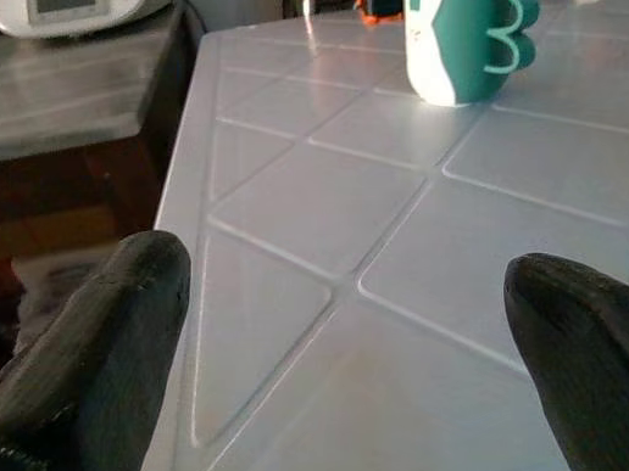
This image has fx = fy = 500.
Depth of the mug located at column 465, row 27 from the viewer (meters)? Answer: 0.325 m
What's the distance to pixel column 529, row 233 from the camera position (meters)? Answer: 0.233 m
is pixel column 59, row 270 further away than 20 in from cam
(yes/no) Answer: Yes
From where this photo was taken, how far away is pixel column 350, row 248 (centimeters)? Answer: 24.0 cm
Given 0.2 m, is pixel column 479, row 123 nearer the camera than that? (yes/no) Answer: No
